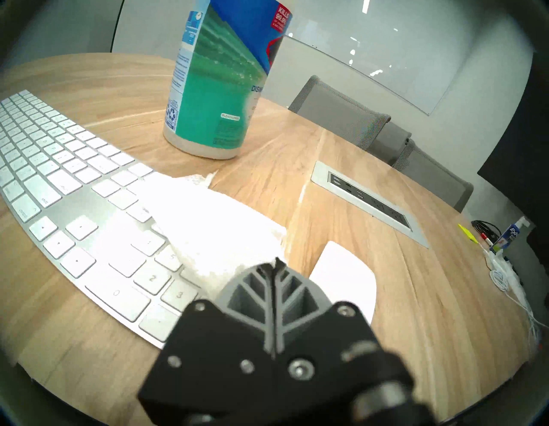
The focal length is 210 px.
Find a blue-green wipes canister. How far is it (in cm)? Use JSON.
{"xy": [219, 83], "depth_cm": 20.3}
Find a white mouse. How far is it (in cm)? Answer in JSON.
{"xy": [344, 276], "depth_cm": 17.2}
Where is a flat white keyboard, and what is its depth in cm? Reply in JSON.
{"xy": [74, 190], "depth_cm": 13.1}
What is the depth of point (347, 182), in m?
0.416
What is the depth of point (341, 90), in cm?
219.8
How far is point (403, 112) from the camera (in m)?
2.100
